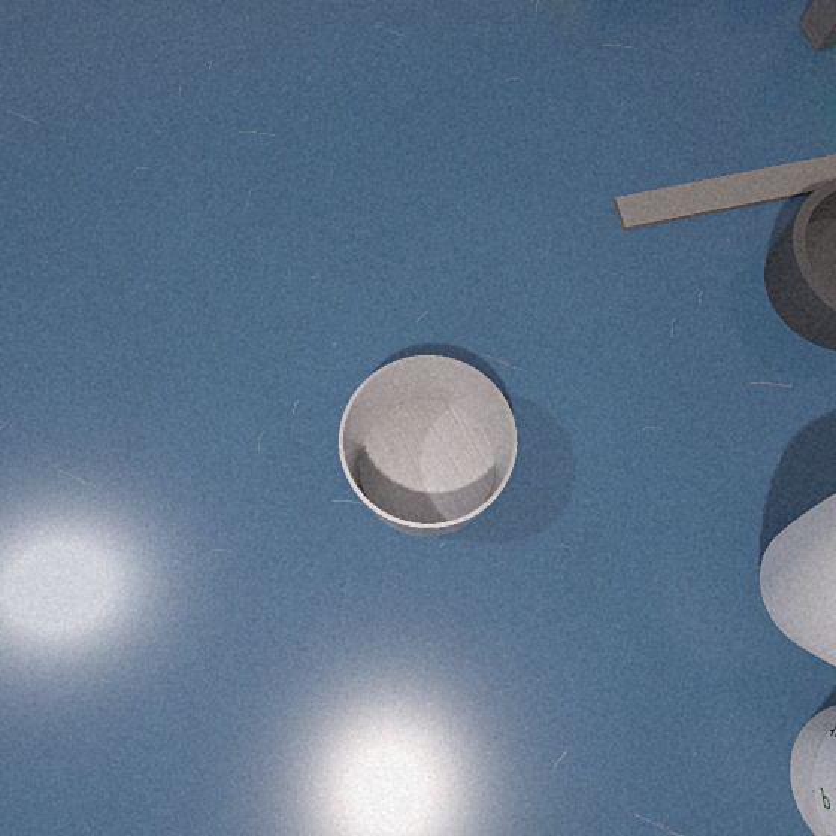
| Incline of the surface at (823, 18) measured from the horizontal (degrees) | 90 |
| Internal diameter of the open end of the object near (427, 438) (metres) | 0.059 |
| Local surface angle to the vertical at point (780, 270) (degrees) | 6 |
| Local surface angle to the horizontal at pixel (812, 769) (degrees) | 89 |
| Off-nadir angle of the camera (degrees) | 16 |
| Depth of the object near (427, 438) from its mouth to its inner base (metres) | 0.044 |
